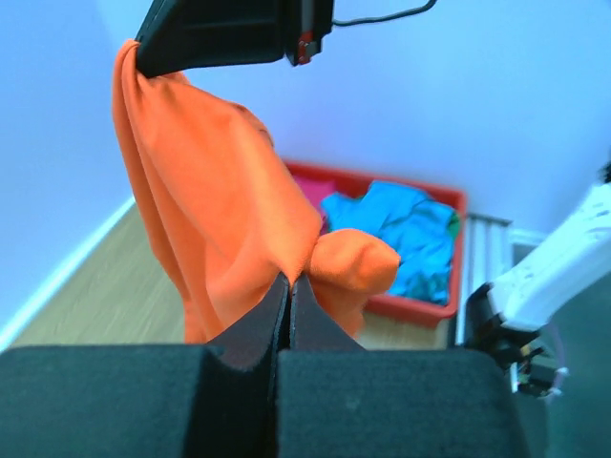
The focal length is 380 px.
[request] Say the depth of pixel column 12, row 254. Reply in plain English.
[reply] Measured from the camera, pixel column 12, row 254 is 25.2 inches away.
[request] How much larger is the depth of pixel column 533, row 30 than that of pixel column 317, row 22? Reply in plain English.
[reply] The depth gap between pixel column 317, row 22 and the farther pixel column 533, row 30 is 12.8 inches.
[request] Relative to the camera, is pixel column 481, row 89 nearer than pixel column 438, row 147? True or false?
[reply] True.
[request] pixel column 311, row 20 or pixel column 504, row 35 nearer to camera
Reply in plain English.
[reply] Checking pixel column 311, row 20 against pixel column 504, row 35, the one with less depth is pixel column 311, row 20.
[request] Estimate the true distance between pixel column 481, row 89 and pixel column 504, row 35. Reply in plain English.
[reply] The straight-line distance between pixel column 481, row 89 and pixel column 504, row 35 is 3.3 inches.
